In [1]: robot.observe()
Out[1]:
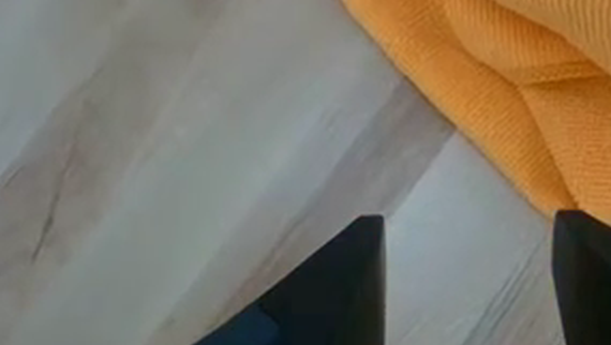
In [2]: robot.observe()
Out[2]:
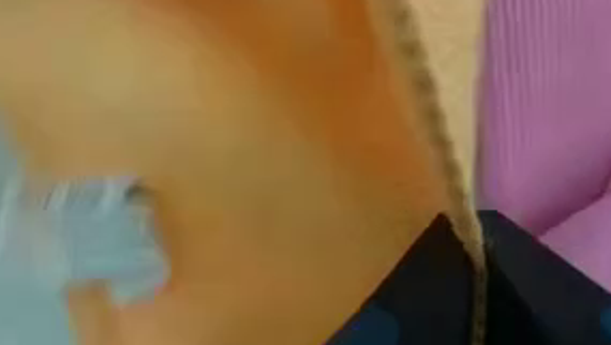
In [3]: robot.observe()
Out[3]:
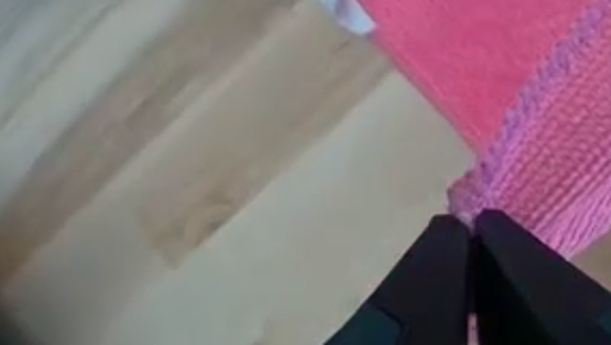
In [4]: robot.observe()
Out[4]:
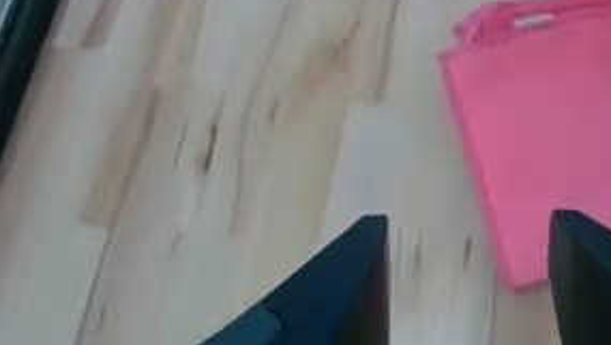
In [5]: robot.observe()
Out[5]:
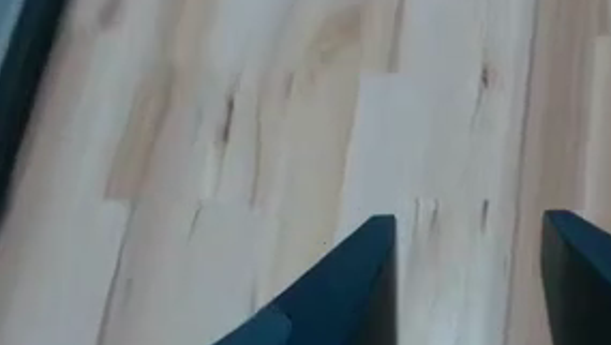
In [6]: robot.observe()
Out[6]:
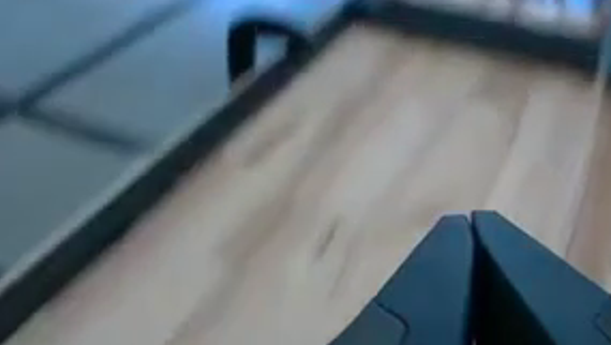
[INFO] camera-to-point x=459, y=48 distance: 79.7 centimeters.
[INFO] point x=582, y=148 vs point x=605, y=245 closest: Point x=605, y=245.
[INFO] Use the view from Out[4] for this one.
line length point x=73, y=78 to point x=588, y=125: 32.8 centimeters.
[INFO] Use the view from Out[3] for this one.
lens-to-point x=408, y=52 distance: 24.8 centimeters.
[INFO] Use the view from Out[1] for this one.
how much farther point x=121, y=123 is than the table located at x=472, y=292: 4.5 centimeters.
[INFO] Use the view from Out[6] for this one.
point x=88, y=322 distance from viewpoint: 49.9 centimeters.
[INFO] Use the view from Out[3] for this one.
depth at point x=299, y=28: 26.1 centimeters.
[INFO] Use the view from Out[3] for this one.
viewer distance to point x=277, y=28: 26.3 centimeters.
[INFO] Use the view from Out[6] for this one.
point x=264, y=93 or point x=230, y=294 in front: Point x=230, y=294.
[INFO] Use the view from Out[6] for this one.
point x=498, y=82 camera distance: 73.3 centimeters.
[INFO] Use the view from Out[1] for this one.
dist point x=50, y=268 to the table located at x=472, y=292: 15.5 centimeters.
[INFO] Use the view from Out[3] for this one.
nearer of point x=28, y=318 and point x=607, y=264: Point x=607, y=264.
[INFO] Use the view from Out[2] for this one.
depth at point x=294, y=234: 15.0 centimeters.
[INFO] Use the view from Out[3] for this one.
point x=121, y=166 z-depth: 29.7 centimeters.
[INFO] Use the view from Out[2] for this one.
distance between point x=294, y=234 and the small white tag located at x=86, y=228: 4.1 centimeters.
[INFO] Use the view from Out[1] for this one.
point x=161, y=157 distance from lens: 26.8 centimeters.
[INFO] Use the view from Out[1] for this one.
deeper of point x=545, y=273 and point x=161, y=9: Point x=161, y=9.
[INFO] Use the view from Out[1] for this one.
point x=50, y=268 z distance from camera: 27.3 centimeters.
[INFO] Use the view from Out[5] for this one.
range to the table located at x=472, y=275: 35.2 centimeters.
